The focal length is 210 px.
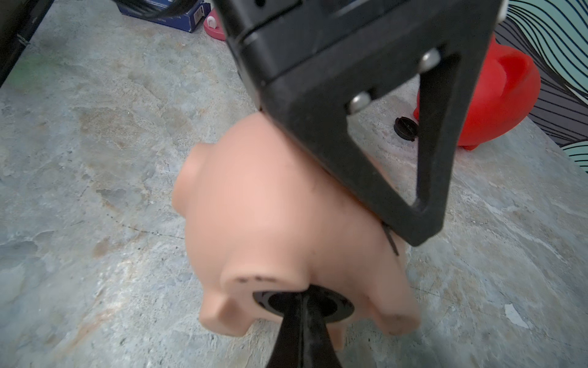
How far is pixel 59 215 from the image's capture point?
0.140 meters

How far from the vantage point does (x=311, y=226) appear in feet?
0.222

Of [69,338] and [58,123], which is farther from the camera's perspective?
[58,123]

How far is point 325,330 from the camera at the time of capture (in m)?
0.070

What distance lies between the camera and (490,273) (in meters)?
0.194

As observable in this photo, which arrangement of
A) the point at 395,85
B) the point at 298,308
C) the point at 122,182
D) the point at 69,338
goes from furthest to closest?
the point at 122,182 > the point at 69,338 > the point at 298,308 > the point at 395,85

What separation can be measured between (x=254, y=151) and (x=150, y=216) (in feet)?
0.422

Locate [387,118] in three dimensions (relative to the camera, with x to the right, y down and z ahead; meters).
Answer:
(0.119, -0.080, 0.279)

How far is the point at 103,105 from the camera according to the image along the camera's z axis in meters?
0.191

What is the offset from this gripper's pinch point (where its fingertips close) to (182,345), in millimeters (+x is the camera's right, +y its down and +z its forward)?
(-69, 38, 25)

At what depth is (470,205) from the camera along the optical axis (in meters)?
0.232

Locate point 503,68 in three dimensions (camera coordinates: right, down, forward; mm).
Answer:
(191, -99, 192)

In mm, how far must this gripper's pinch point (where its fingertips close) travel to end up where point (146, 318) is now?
99

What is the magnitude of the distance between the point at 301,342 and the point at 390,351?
4.52 inches

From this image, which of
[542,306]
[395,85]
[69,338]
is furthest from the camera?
[542,306]

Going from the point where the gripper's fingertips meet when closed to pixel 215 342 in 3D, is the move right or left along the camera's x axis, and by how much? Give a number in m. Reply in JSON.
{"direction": "left", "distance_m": 0.051}

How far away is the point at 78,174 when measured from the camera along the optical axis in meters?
0.156

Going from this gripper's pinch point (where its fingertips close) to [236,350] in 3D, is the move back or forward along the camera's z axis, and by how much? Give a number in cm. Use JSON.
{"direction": "forward", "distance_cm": 2.9}

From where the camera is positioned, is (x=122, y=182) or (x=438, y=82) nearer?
(x=438, y=82)

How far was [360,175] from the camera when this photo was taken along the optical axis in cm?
6.5

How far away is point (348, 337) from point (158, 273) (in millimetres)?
133

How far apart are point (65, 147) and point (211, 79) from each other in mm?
142

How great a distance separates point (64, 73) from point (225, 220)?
0.870ft

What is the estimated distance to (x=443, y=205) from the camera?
0.279 ft

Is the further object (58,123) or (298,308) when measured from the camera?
(58,123)

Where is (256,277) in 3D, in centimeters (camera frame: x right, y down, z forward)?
(-1.3, 2.7, 6.2)

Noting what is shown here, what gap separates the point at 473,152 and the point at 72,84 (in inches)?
18.38
